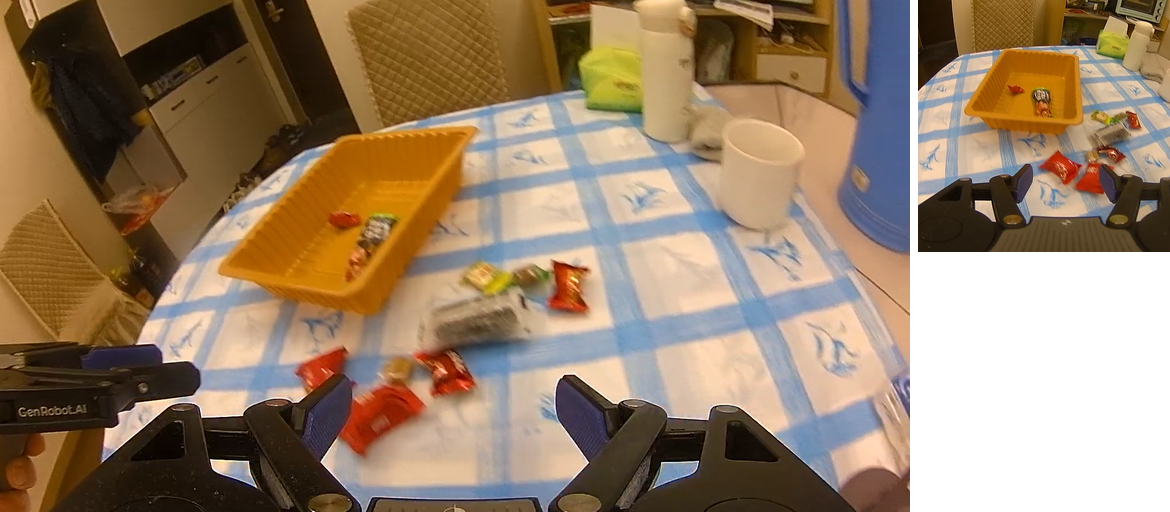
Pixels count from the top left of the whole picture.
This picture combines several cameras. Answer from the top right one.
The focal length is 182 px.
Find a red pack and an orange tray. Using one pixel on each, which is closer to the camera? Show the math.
Red pack: at (1060, 167), depth ≈ 28.3 cm
Orange tray: at (1076, 86), depth ≈ 37.7 cm
Depths: 28.3 < 37.7
Closer: red pack
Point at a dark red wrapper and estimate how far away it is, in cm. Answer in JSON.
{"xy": [1111, 152], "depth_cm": 32.8}
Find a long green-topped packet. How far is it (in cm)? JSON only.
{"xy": [1042, 102], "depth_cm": 38.5}
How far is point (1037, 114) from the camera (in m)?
0.381
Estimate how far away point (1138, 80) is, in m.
0.571
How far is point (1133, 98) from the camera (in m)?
0.492
